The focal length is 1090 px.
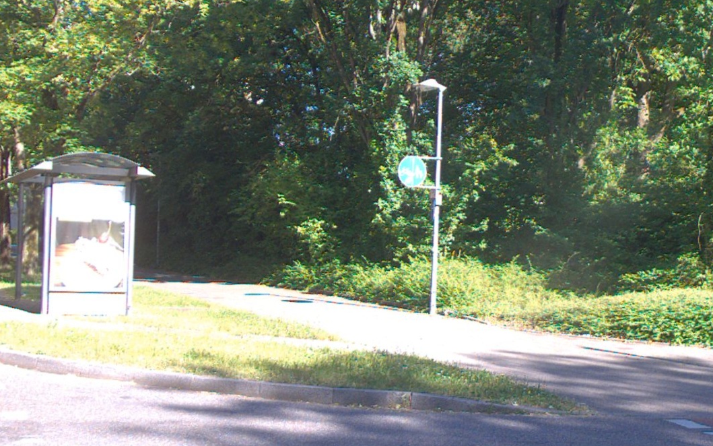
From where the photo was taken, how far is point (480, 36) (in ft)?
127

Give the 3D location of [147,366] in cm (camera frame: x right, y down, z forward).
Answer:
(-228, 150, 1204)

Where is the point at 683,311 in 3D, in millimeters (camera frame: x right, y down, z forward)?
(5435, 1404, 17774)

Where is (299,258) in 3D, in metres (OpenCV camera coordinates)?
(-1.79, 1.06, 34.68)

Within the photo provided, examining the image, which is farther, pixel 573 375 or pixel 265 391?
pixel 573 375

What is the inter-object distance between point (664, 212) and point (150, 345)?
13554 millimetres

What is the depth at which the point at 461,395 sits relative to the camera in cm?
1067

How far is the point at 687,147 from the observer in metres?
20.9

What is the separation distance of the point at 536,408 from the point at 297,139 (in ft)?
86.1

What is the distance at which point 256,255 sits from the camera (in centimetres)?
3716

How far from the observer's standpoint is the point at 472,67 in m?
37.3

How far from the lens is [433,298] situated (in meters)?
22.7

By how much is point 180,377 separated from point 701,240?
1674 cm

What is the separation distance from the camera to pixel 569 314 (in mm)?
19083

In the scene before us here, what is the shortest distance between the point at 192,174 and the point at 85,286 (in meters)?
20.5

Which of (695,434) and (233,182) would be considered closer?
(695,434)

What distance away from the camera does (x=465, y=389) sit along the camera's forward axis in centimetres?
1104

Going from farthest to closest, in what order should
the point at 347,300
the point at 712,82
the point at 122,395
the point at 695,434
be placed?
1. the point at 347,300
2. the point at 712,82
3. the point at 122,395
4. the point at 695,434

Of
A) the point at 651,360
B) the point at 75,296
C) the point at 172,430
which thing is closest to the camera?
the point at 172,430

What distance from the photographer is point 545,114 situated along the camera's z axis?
2637 centimetres

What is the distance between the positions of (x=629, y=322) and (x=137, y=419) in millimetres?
11016

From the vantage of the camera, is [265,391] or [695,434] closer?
[695,434]

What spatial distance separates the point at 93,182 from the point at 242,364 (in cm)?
832
